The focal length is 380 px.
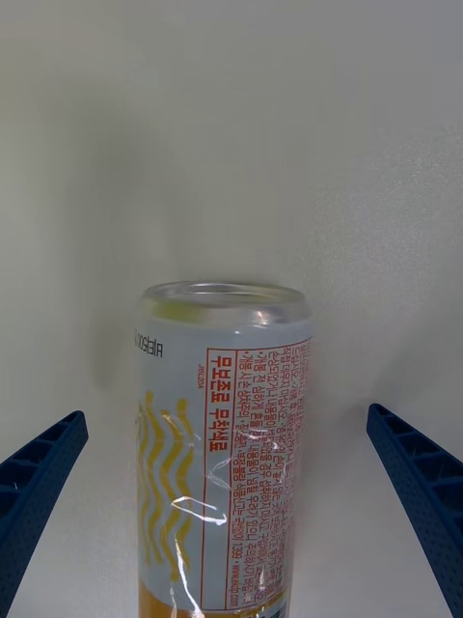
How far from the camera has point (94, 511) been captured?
16.0 centimetres

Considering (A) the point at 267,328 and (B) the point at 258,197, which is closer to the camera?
(A) the point at 267,328

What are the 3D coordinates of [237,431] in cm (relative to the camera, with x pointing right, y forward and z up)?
(0.2, 9.7, -3.1)

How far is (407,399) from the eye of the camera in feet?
0.445

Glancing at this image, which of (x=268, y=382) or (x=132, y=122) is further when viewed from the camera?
(x=132, y=122)

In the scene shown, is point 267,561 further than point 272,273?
No

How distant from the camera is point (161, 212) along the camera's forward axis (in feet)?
0.443

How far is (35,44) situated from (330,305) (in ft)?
0.442

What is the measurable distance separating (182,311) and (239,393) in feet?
0.081

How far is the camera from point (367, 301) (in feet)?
0.434

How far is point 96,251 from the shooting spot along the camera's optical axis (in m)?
0.139

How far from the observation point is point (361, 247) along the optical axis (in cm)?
12.9

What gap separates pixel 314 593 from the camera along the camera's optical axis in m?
0.153

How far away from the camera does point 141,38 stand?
0.406 feet

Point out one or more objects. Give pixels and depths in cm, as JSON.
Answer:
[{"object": "orange-and-white can", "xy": [224, 454], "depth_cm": 9.8}]

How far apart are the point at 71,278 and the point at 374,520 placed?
14.8cm

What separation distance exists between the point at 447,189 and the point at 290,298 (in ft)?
0.203

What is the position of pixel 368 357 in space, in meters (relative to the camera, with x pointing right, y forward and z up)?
(0.050, 0.135, -0.017)
